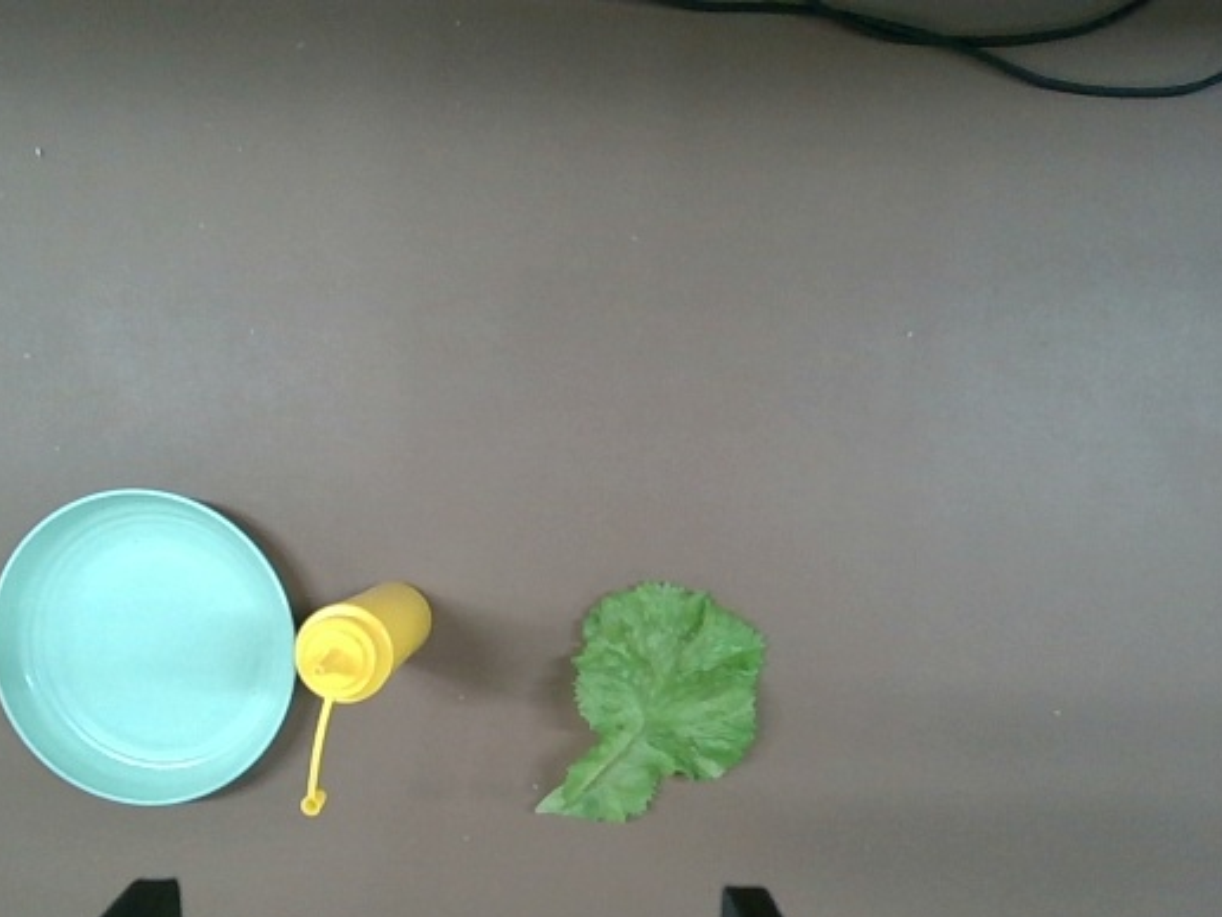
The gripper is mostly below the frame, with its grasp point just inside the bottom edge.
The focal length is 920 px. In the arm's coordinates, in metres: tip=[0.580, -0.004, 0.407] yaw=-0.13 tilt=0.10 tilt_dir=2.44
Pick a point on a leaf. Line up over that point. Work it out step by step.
Leaf: pixel (669, 664)
Where the gripper would land: (551, 628)
Offset right in the picture: about 0.071 m
Offset up in the picture: about -0.021 m
Picture right, in the arm's axes = (cos(yaw), sin(yaw)) = (cos(-0.13), sin(-0.13)) = (0.992, -0.130)
Picture up, in the arm's axes = (-sin(yaw), cos(yaw)) = (0.130, 0.992)
Move = offset right * picture right + offset up * picture up = 0.071 * (0.992, -0.130) + (-0.021) * (0.130, 0.992) = (0.068, -0.030) m
New position = tip + move = (0.580, -0.004) + (0.068, -0.030) = (0.648, -0.034) m
Distance to move = sqrt(0.068^2 + (-0.030)^2) = 0.074 m
Lined up before moving (within 0.02 m)? 0.074 >= 0.02, so no
